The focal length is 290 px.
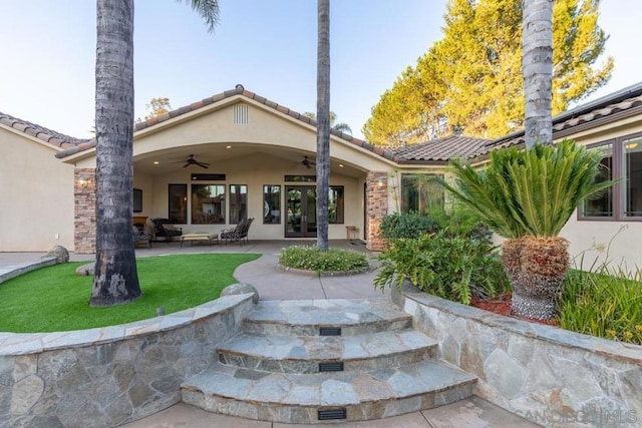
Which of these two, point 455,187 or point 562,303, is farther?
point 455,187

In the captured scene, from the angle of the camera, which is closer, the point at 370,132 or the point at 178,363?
the point at 178,363

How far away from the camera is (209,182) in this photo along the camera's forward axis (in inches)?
560

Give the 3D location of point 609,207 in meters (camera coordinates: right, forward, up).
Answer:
(5.82, 5.91, 0.12)

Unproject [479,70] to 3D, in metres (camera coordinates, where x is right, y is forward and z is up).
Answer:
(8.97, 16.52, 8.10)

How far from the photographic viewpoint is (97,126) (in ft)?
12.8

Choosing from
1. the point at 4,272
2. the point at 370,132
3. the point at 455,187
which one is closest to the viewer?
the point at 455,187

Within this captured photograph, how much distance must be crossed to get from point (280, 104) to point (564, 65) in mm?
14617

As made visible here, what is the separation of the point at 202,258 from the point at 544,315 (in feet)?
25.1

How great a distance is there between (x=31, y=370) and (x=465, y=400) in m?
3.99

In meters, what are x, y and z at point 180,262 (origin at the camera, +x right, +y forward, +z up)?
(-3.59, 7.46, -1.23)

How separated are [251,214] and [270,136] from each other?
5355 mm

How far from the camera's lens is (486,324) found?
9.89ft

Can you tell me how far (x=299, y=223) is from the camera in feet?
47.6

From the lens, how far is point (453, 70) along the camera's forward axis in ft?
57.9

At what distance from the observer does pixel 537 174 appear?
3082 millimetres

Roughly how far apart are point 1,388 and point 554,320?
5.14 metres

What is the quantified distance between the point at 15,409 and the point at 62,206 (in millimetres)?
10157

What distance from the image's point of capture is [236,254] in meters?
9.22

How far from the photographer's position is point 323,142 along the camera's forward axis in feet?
23.0

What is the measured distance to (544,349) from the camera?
261 centimetres

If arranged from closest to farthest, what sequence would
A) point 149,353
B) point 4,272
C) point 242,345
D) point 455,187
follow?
point 149,353 < point 242,345 < point 455,187 < point 4,272

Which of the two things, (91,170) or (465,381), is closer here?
(465,381)
